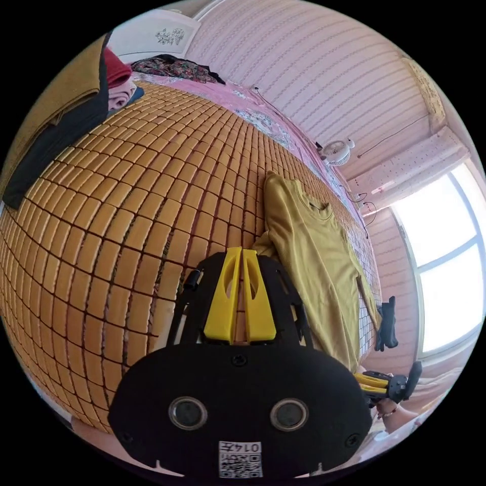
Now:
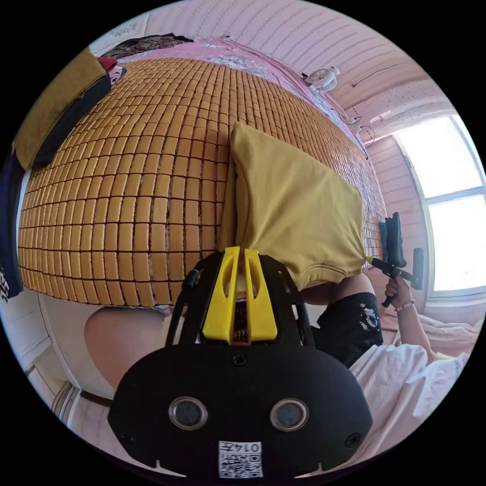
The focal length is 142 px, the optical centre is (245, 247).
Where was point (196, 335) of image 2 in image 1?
on the gripper
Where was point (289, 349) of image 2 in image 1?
on the gripper
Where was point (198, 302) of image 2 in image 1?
on the gripper
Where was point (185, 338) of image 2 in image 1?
on the gripper
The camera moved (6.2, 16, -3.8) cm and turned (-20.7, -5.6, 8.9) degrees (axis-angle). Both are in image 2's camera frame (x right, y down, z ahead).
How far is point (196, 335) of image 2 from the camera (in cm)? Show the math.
Match in image 1: it moves with the camera, so can't triangulate
Depth ≈ 5.7 cm
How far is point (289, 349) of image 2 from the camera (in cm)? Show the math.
Match in image 1: it moves with the camera, so can't triangulate
Depth ≈ 4.8 cm
